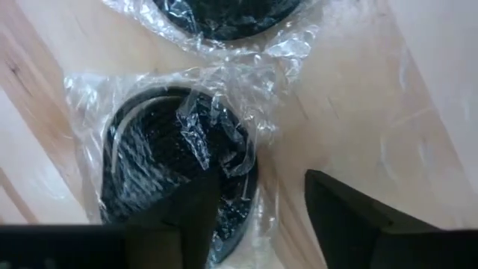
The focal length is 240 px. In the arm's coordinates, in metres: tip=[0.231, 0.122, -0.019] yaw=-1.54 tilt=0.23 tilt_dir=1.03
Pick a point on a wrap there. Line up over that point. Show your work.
Wrap there: pixel (235, 161)
Spot straight below the gripper: (262, 177)
Gap right in the picture: about -0.010 m
Gap up in the picture: about 0.011 m
Picture right, in the arm's axes = (cos(yaw), sin(yaw)) = (cos(-1.54), sin(-1.54)) = (0.031, -1.000)
Picture up, in the arm's axes = (-sin(yaw), cos(yaw)) = (1.000, 0.031)
Move = gap right * picture right + gap up * picture up = -0.010 * (0.031, -1.000) + 0.011 * (1.000, 0.031) = (0.011, 0.010) m
Target = tip + move = (0.231, 0.122) + (0.011, 0.010) = (0.242, 0.132) m
Length of the move = sqrt(0.011^2 + 0.010^2) = 0.015 m
Lined up already (within 0.02 m)? 0.015 < 0.02, so yes
